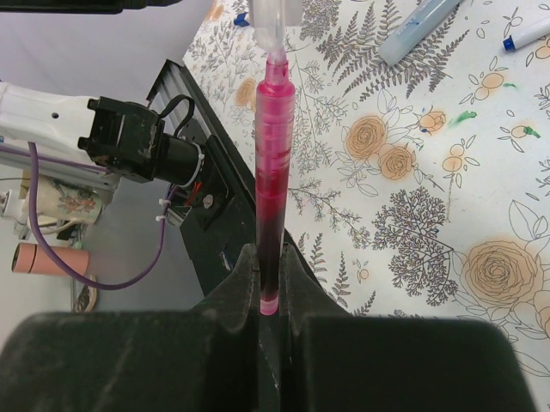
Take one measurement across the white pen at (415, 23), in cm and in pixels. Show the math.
True span ≈ 2.1 cm
Edge pixels: (408, 16), (427, 35)
Span in the image = √((427 - 408)² + (35 - 16)²) = 27 px
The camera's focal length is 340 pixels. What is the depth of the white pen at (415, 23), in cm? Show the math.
Distance = focal length × true span / span in the image = 340 × 2.1 / 27 = 26.4 cm
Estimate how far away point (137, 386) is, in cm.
3.0
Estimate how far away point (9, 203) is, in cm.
113.8
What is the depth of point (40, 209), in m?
0.709
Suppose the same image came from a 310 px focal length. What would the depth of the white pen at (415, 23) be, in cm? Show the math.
Distance = focal length × true span / span in the image = 310 × 2.1 / 27 = 24.1 cm
